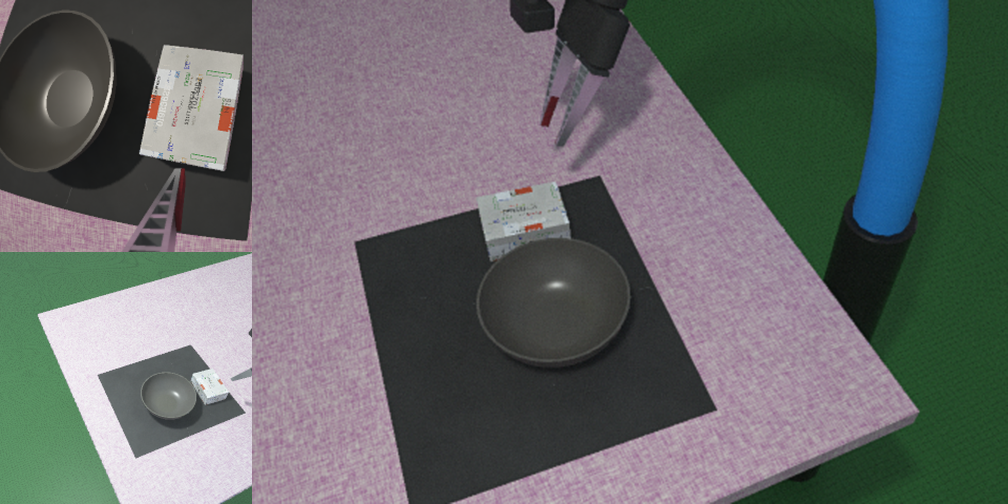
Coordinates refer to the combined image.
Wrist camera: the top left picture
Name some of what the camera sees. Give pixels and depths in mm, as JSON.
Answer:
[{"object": "bowl", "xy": [52, 90], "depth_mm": 329}, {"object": "box", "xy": [192, 106], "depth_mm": 223}]

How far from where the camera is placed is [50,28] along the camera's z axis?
301 millimetres

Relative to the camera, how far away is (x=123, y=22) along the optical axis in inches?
12.23

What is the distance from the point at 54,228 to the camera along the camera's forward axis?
30.9cm

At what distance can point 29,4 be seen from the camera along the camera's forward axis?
0.38m

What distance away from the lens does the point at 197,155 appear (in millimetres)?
216
